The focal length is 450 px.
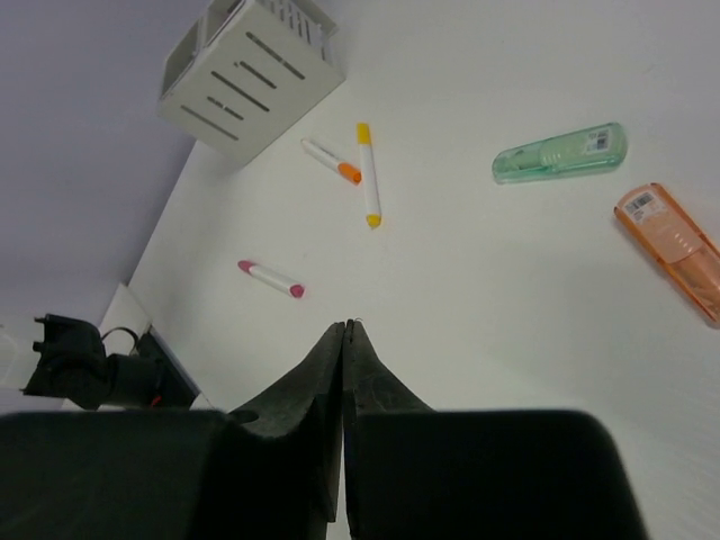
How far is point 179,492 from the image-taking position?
0.099 ft

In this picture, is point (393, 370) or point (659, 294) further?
point (393, 370)

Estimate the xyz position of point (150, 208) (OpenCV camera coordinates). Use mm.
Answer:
(-369, -113, 769)

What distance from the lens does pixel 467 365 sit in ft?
0.966

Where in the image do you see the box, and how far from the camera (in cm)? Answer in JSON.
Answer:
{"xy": [249, 70], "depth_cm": 48.4}

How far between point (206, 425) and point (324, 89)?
20.84 inches

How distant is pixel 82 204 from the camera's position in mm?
704

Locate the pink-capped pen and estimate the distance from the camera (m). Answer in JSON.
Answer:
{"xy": [271, 278], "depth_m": 0.465}

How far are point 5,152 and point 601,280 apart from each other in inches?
30.08

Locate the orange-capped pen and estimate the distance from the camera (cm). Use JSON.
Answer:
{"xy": [332, 161], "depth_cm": 45.6}

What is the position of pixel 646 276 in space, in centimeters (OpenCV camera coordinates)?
(15.5, 0.1, 24.0)

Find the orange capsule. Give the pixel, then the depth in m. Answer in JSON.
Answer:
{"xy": [674, 249], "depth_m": 0.225}

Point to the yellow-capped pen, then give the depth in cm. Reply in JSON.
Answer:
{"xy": [368, 173], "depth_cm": 41.4}

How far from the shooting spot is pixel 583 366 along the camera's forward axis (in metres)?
0.247

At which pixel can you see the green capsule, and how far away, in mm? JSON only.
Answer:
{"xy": [559, 152], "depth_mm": 285}

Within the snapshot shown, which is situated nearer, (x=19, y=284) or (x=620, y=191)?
(x=620, y=191)

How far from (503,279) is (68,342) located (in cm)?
45.0

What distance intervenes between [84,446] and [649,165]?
0.302m

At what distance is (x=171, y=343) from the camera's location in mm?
586

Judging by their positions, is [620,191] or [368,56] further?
[368,56]

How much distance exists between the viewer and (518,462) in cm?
3.1

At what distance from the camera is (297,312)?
429 mm

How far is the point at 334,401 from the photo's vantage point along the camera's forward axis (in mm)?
87
